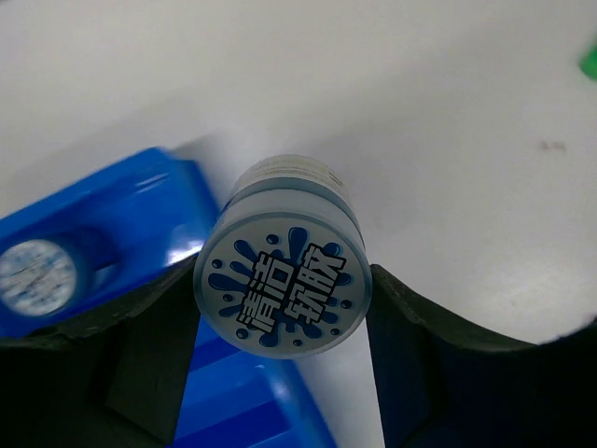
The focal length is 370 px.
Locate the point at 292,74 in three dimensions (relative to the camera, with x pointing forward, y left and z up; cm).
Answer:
(33.3, 0.6, 14.0)

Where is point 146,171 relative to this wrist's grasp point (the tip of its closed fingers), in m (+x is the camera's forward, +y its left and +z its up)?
(0.121, 0.106, 0.058)

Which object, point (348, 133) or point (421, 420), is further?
point (348, 133)

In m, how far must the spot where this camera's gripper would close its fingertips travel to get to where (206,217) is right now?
0.144

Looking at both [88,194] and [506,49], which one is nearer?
[88,194]

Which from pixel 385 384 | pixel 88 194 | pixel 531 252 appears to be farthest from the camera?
pixel 531 252

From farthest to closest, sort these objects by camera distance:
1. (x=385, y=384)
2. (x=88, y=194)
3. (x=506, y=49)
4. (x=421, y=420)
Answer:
(x=506, y=49) → (x=88, y=194) → (x=385, y=384) → (x=421, y=420)

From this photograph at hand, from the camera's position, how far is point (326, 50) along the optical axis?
330 millimetres

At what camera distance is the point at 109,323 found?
0.262 feet

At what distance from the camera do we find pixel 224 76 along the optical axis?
0.334 meters

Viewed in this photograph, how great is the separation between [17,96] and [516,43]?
1.515 feet

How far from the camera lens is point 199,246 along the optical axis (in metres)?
0.353

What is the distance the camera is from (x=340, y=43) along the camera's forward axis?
0.328 metres

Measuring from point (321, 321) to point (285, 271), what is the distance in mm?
24

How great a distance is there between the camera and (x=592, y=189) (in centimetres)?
34.0

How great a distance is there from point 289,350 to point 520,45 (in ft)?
1.134

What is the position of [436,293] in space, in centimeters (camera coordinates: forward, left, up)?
(35.6, -13.4, -6.4)

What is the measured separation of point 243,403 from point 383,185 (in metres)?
0.258

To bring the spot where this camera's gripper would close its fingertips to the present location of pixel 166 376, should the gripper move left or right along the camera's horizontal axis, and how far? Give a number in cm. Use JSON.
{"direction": "left", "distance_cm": 3.2}

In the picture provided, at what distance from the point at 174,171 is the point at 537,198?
1.064 feet

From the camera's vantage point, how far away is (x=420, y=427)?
8.1cm

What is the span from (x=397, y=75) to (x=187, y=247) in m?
0.253

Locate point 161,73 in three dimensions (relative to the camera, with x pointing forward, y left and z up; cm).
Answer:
(33.5, 12.6, 14.2)

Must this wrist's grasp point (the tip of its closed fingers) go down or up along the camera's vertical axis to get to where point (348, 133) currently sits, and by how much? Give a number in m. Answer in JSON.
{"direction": "up", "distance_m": 0.103}

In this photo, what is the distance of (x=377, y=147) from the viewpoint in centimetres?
33.9

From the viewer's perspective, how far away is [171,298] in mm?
107

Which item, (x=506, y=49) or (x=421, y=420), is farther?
(x=506, y=49)
